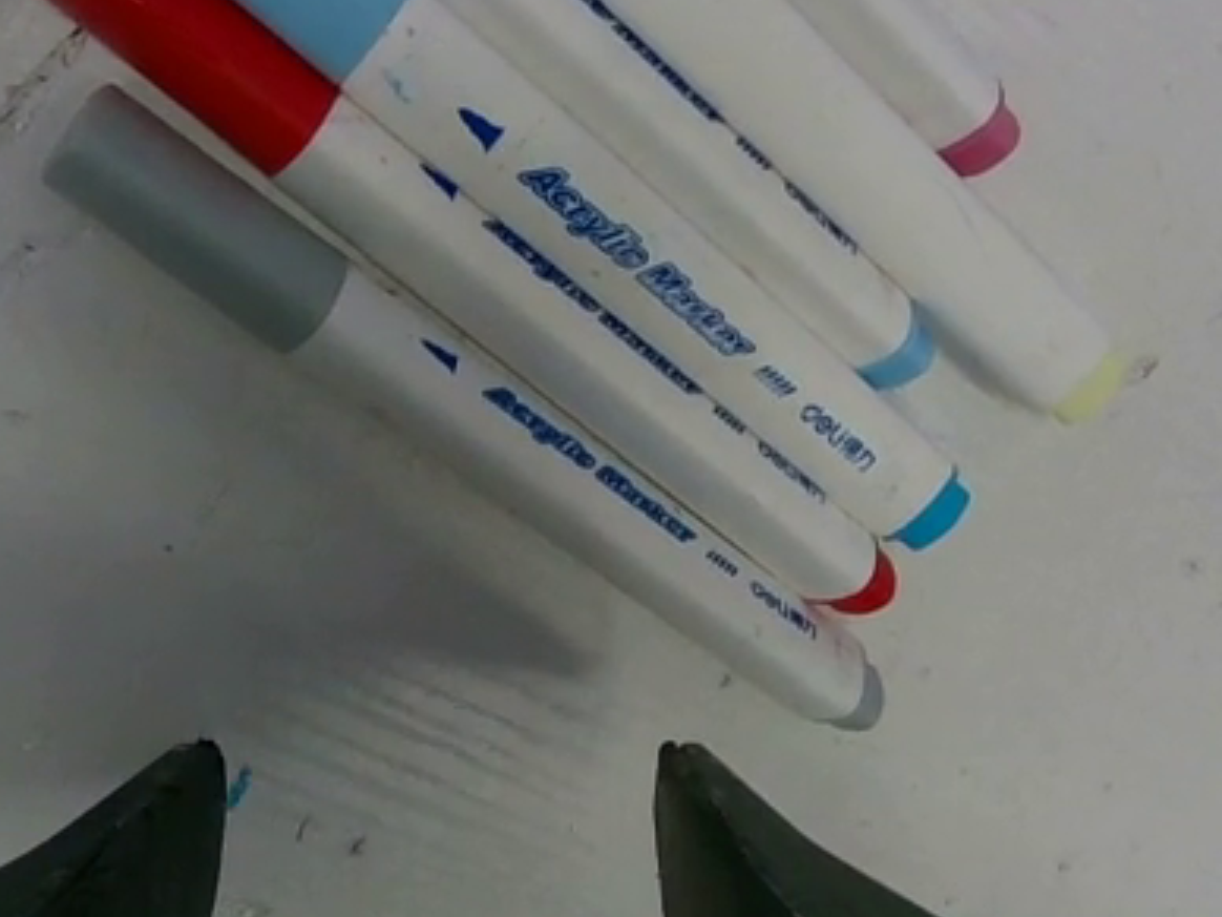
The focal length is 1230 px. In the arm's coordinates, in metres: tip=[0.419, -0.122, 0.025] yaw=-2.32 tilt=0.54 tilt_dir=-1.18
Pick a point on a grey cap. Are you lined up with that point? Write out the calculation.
Grey cap: at (114, 162)
Where the gripper would land: (433, 714)
Gap right in the picture ≈ -0.033 m
Gap up in the picture ≈ 0.069 m
Picture right, in the arm's axes = (cos(yaw), sin(yaw)) = (cos(-2.32), sin(-2.32)) = (-0.681, -0.732)
Picture up, in the arm's axes = (-sin(yaw), cos(yaw)) = (0.732, -0.681)
Move = gap right × picture right + gap up × picture up = -0.033 × (-0.681, -0.732) + 0.069 × (0.732, -0.681) = (0.073, -0.023) m
New position = tip + move = (0.419, -0.122) + (0.073, -0.023) = (0.492, -0.145) m
Distance to move = √(0.073² + (-0.023)²) = 0.077 m
Lined up (within 0.02 m)? 0.077 ≥ 0.02, so no
